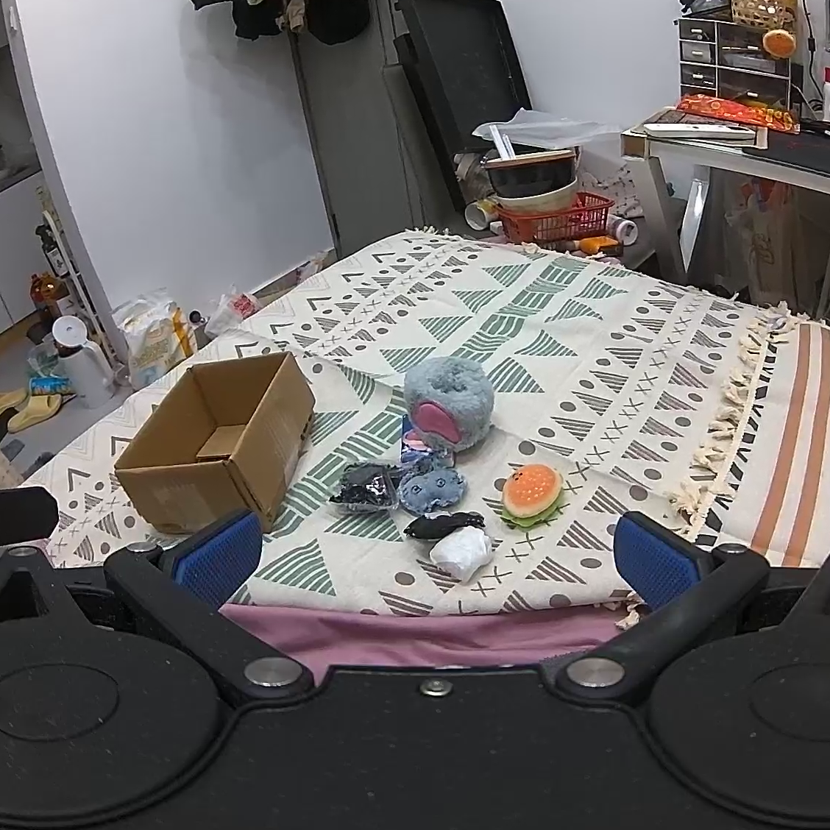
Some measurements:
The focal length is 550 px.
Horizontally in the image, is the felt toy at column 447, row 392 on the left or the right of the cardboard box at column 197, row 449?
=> right
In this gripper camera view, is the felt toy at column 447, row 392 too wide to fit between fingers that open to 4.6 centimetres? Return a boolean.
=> True
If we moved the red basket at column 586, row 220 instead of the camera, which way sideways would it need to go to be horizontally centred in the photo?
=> left
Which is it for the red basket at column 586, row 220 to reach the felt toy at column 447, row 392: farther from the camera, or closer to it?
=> closer
